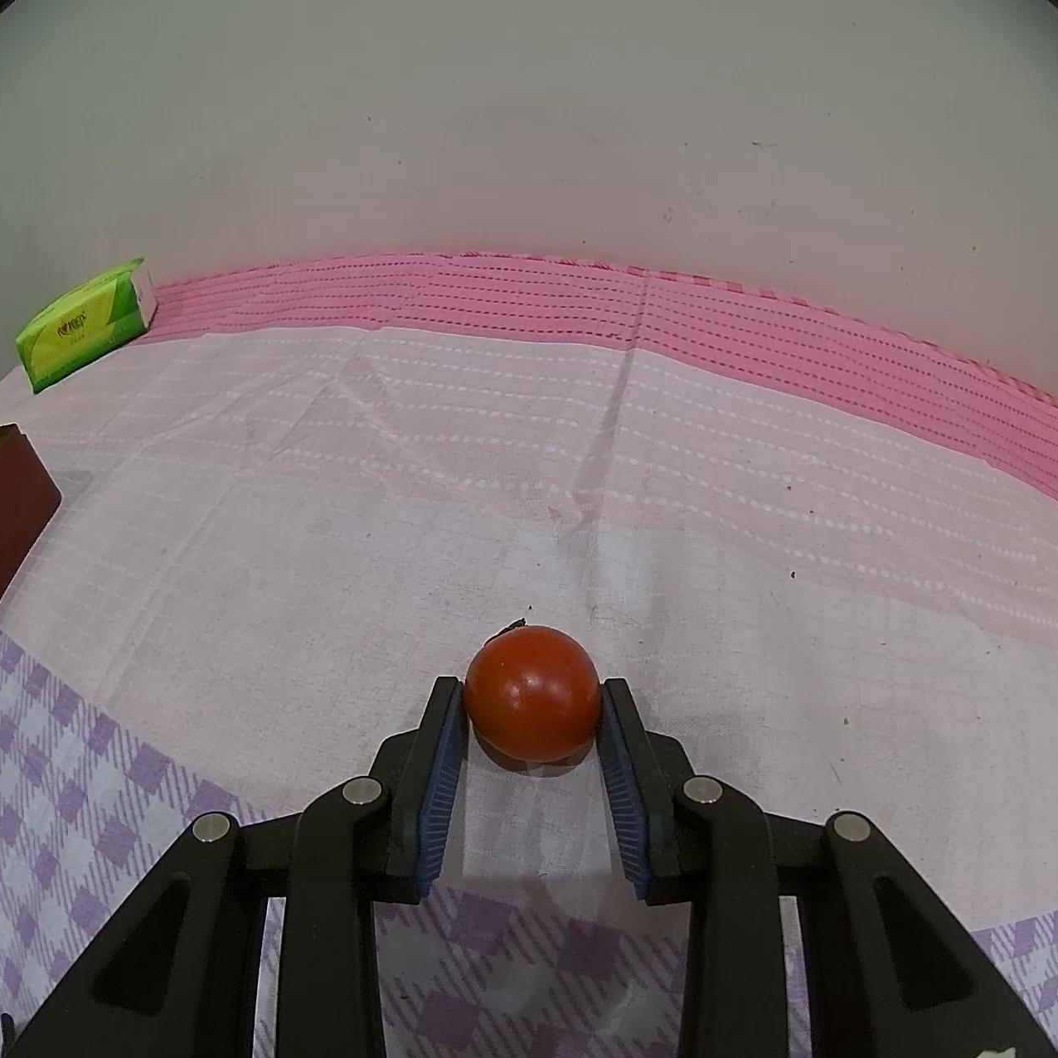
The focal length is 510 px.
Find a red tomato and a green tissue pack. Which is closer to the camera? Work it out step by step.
Red tomato: at (530, 690), depth ≈ 10.2 cm
Green tissue pack: at (124, 308), depth ≈ 29.3 cm
Compare the depths: 10.2 < 29.3
Answer: red tomato
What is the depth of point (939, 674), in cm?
12.9
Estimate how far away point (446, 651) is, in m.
0.14
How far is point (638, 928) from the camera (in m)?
0.09
